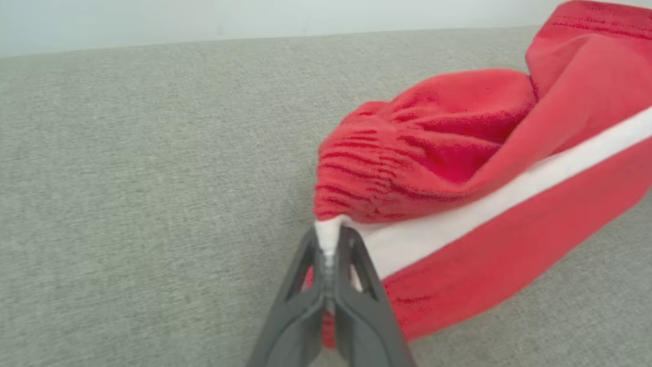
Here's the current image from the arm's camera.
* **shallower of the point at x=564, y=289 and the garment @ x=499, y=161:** the garment @ x=499, y=161
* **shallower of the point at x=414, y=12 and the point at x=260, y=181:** the point at x=260, y=181
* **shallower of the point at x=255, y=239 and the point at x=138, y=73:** the point at x=255, y=239
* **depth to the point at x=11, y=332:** 5.0 in
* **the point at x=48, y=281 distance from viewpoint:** 5.5 in
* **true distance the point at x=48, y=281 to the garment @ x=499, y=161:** 6.5 in
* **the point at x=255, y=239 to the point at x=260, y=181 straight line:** 1.3 in
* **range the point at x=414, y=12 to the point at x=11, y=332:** 20.7 in
